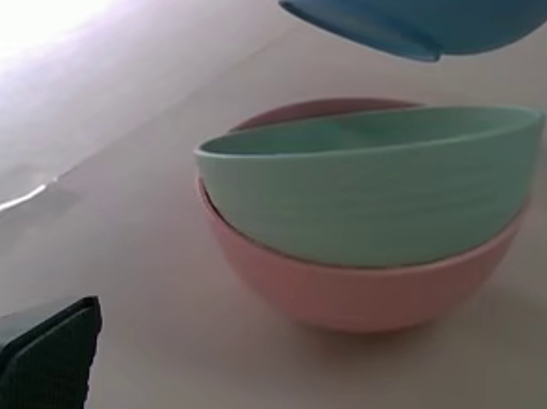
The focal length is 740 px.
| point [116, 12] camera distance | 25 inches |
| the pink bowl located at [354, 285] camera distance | 10 inches |
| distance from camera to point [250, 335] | 12 inches |
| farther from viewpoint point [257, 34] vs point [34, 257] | point [257, 34] |
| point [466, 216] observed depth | 10 inches |
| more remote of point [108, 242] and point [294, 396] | point [108, 242] |
